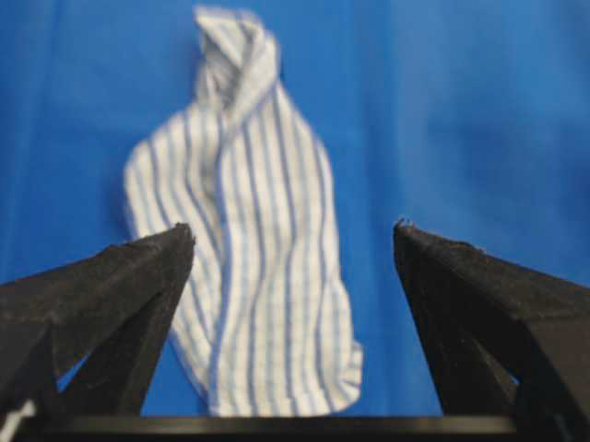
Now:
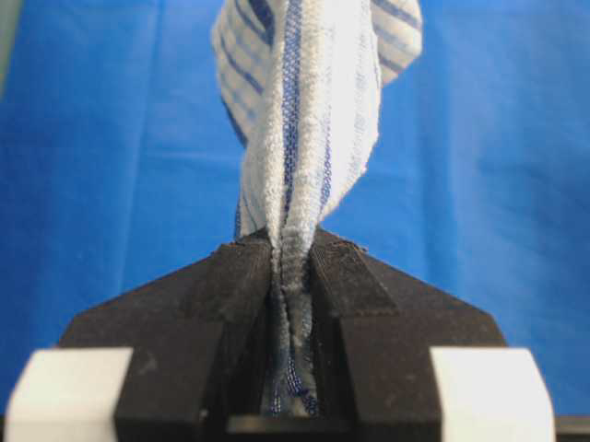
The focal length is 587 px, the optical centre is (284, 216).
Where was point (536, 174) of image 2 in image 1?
[495, 135]
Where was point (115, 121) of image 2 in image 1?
[15, 75]
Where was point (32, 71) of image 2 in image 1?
out of view
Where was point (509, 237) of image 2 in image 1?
[468, 203]
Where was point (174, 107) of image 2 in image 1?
[86, 59]
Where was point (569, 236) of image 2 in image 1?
[533, 202]
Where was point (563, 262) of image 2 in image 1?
[528, 231]
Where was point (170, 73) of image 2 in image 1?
[81, 21]
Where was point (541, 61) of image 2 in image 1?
[498, 14]
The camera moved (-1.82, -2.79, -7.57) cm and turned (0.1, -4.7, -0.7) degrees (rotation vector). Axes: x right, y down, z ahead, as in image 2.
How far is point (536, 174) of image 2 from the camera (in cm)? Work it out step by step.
In image 1: (495, 135)
Lens distortion: small
Corrected for the turn = (495, 135) rotated by (-0.1, 4.7, 0.7) degrees = (552, 136)
Disparity in y = 136 − 174 = -38 px
Pixels from centre = 136 − 216 = -80 px
Depth = (focal length × move down − pixels from centre × move ahead) ÷ disparity = (587 × (-2.79) − (-80) × (-7.57)) ÷ (-38) = (-1637.73 − 605.6) ÷ (-38) = -2243.33 ÷ (-38) = 59.0 cm
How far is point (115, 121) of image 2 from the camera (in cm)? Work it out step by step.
In image 1: (15, 75)
Lens distortion: small
Corrected for the turn = (15, 75) rotated by (-0.1, 4.7, 0.7) degrees = (73, 78)
Disparity in y = 78 − 121 = -43 px
Pixels from centre = 78 − 216 = -138 px
Depth = (focal length × move down − pixels from centre × move ahead) ÷ disparity = (587 × (-2.79) − (-138) × (-7.57)) ÷ (-43) = (-1637.73 − 1044.66) ÷ (-43) = -2682.39 ÷ (-43) = 62.4 cm
